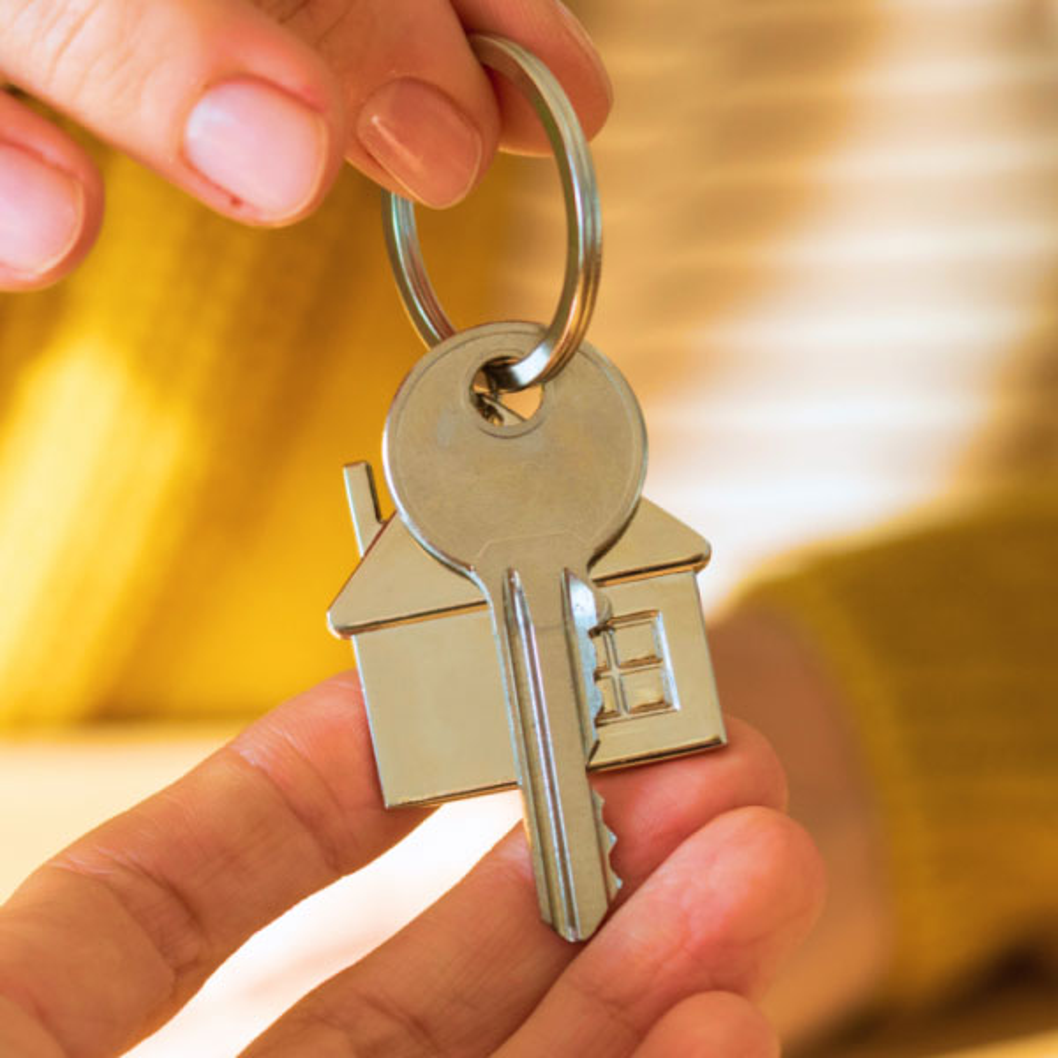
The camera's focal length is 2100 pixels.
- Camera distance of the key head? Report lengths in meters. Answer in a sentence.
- The distance from the camera to the key head comes out to 0.184 m.
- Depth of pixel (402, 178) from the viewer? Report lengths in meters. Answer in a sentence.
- Measured from the camera, pixel (402, 178) is 0.183 m away.
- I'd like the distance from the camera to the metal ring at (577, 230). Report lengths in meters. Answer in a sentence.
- In this image, the depth of the metal ring at (577, 230) is roughly 0.173 m.
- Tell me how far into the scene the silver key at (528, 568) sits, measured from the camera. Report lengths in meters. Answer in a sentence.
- From the viewpoint of this photo, the silver key at (528, 568) is 0.181 m away.
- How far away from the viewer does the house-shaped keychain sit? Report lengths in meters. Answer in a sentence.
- The distance from the camera to the house-shaped keychain is 0.182 m.
